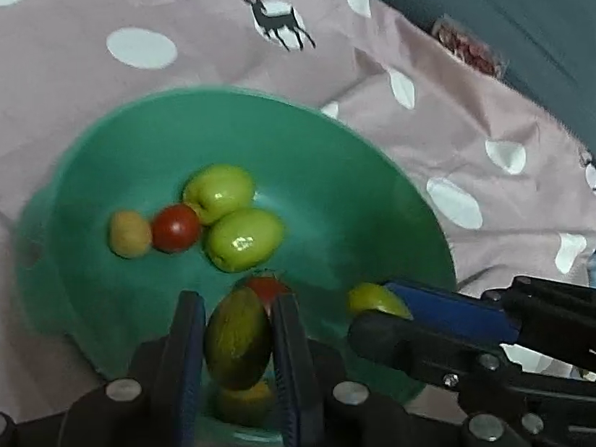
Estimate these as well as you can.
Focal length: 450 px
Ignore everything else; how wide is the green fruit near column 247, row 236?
Approximately 4.6cm.
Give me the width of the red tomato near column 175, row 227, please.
Approximately 2.9cm.
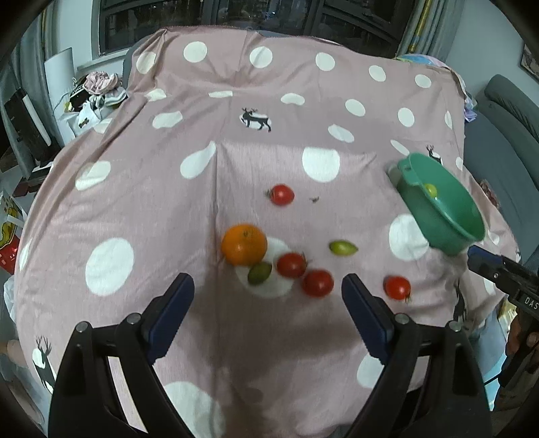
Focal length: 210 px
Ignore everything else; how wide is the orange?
Approximately 4.3cm.
